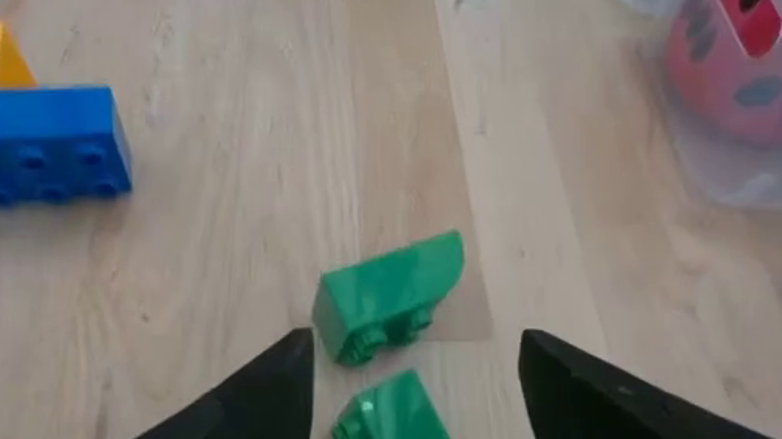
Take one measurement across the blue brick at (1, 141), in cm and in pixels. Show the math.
Real size: about 3.7 cm
Edges: (1, 91), (3, 206)
Size in the image = sqrt((3 - 1)^2 + (206 - 91)^2) = 115 px
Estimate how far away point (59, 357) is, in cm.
15.1
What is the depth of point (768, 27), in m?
0.219
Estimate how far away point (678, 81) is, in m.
0.272
